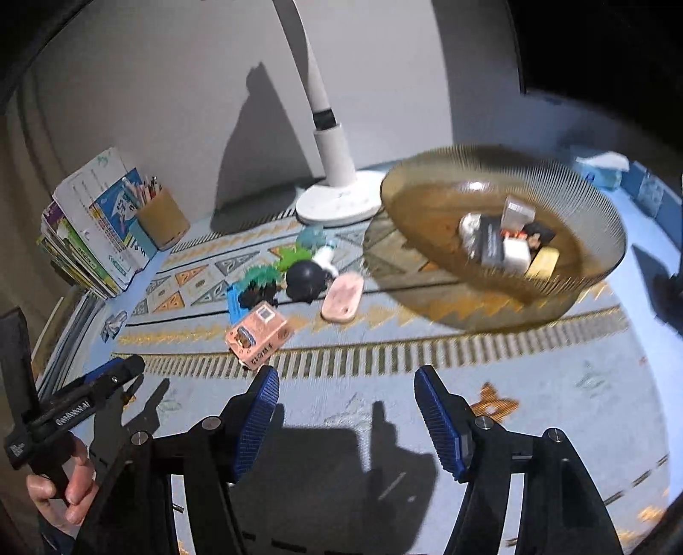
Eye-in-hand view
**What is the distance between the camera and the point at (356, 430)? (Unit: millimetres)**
175mm

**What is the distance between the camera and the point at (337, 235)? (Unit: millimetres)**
338mm

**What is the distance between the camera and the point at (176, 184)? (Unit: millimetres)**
463mm

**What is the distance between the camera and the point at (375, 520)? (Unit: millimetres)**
127mm

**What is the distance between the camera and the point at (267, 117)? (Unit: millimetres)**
372mm

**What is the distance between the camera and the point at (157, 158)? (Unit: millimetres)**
408mm

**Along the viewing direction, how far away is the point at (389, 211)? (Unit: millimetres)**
220mm

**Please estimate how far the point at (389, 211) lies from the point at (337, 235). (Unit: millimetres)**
128mm

